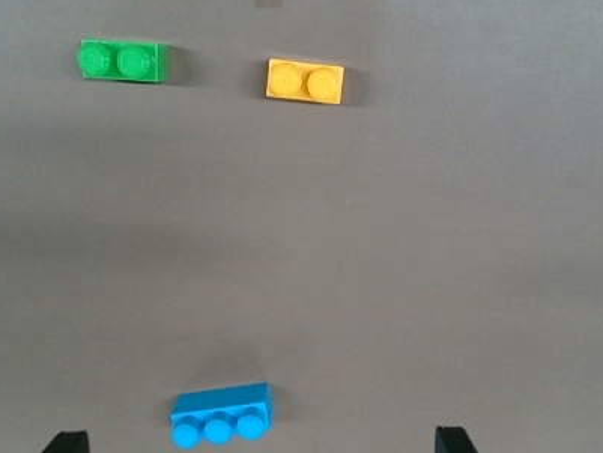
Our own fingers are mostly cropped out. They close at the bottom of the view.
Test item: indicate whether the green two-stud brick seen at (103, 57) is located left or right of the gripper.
The lateral correction needed for the green two-stud brick seen at (103, 57) is to the left.

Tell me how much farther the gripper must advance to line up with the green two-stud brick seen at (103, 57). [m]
Moving straight along its axis, the tool tip reaches the level of the green two-stud brick seen at (103, 57) after 0.320 m.

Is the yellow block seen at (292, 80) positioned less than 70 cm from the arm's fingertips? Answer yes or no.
yes

